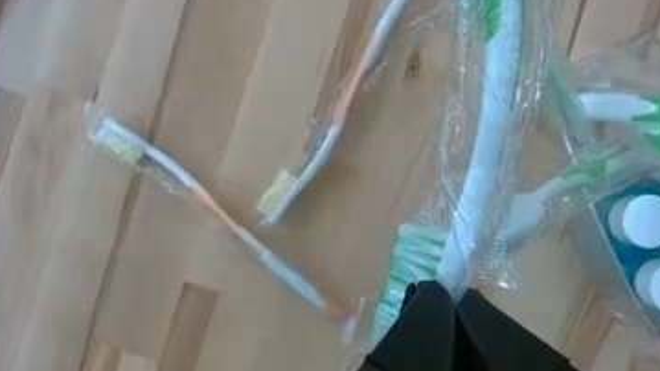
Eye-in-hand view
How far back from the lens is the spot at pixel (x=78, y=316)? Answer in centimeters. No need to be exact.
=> Close to 38 cm.
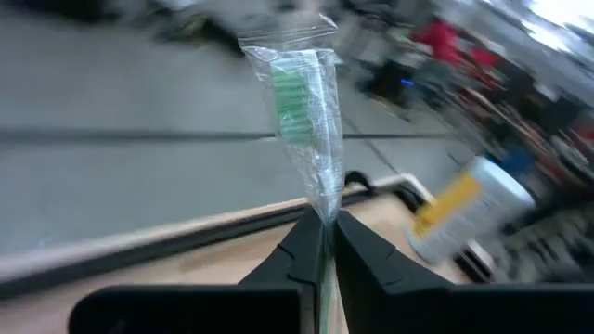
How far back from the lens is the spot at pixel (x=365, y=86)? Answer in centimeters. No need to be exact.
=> Close to 450 cm.
